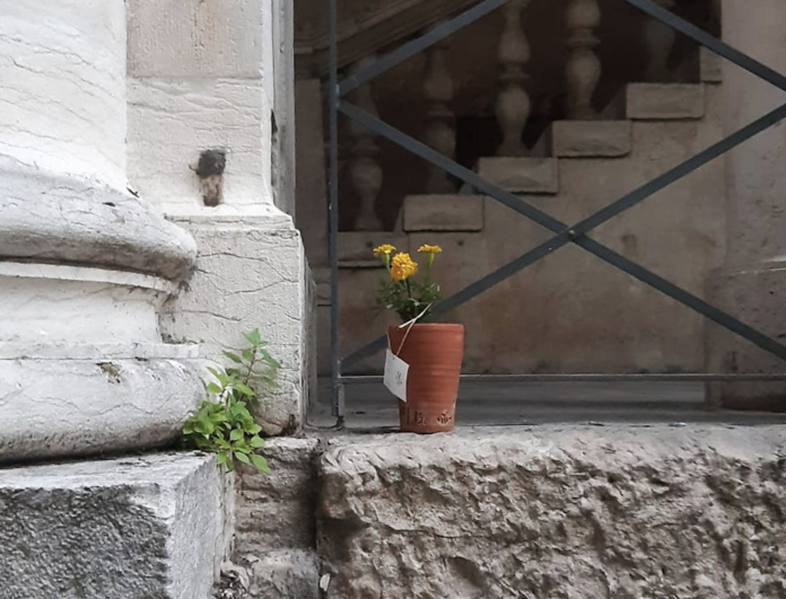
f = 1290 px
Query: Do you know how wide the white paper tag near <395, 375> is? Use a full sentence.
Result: The white paper tag near <395, 375> is approximately 0.03 m in width.
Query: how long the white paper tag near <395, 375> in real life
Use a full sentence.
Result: Taking its longest dimension, the white paper tag near <395, 375> measures about 0.08 m.
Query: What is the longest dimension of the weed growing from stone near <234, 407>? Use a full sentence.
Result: The longest measurement of the weed growing from stone near <234, 407> is around 0.19 m.
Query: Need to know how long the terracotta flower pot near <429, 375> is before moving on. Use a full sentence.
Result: The real-world length of the terracotta flower pot near <429, 375> comes to approximately 0.15 m.
